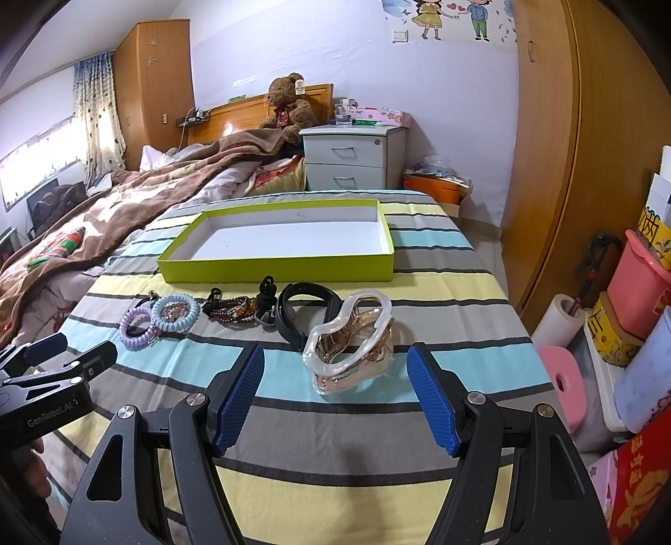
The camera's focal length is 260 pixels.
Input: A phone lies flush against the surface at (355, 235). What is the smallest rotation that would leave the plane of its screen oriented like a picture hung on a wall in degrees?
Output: ~89 degrees
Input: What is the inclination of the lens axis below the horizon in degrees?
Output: ~37 degrees
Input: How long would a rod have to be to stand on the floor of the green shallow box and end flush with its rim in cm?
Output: ~3.1 centimetres
